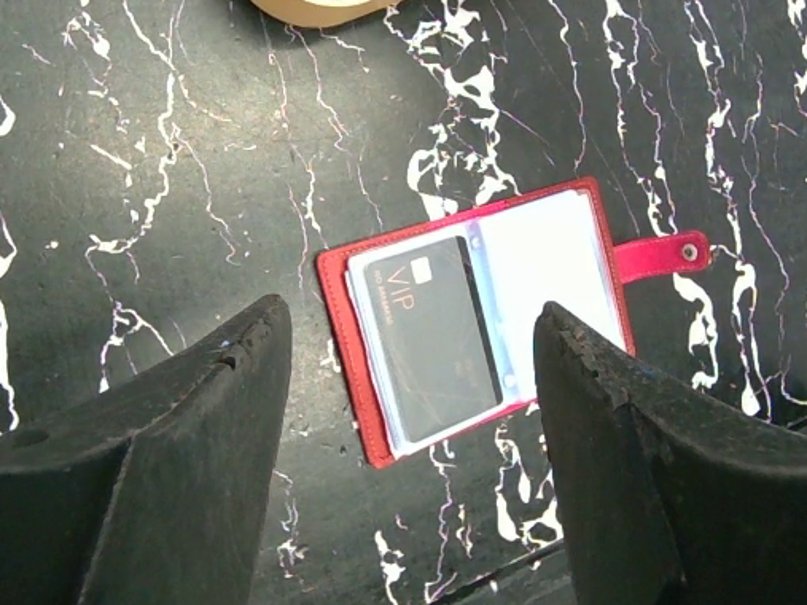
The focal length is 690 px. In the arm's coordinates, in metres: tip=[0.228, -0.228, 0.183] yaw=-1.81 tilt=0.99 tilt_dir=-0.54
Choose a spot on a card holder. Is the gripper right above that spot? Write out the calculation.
Card holder: pixel (355, 370)
Spot straight below the gripper: (255, 290)
Offset right in the image ≈ 0.044 m
Offset up in the image ≈ -0.037 m
Image right, in the arm's axes = (cos(yaw), sin(yaw)) = (cos(-1.81), sin(-1.81)) = (-0.237, -0.972)
Image up, in the arm's axes = (-sin(yaw), cos(yaw)) = (0.972, -0.237)
Move = offset right × image right + offset up × image up = 0.044 × (-0.237, -0.972) + (-0.037) × (0.972, -0.237) = (-0.046, -0.034) m
Goal = tip + move = (0.228, -0.228) + (-0.046, -0.034) = (0.182, -0.262) m
Distance to move = √((-0.046)² + (-0.034)²) = 0.057 m
Lined up (within 0.02 m)? 0.057 ≥ 0.02, so no
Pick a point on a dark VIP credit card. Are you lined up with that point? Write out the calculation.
Dark VIP credit card: pixel (435, 330)
Spot straight below the gripper: (255, 290)
Offset right in the image ≈ 0.081 m
Offset up in the image ≈ -0.019 m
Image right, in the arm's axes = (cos(yaw), sin(yaw)) = (cos(-1.81), sin(-1.81)) = (-0.237, -0.972)
Image up, in the arm's axes = (-sin(yaw), cos(yaw)) = (0.972, -0.237)
Move = offset right × image right + offset up × image up = 0.081 × (-0.237, -0.972) + (-0.019) × (0.972, -0.237) = (-0.038, -0.074) m
Goal = tip + move = (0.228, -0.228) + (-0.038, -0.074) = (0.190, -0.302) m
Distance to move = √((-0.038)² + (-0.074)²) = 0.083 m
Lined up (within 0.02 m)? 0.083 ≥ 0.02, so no
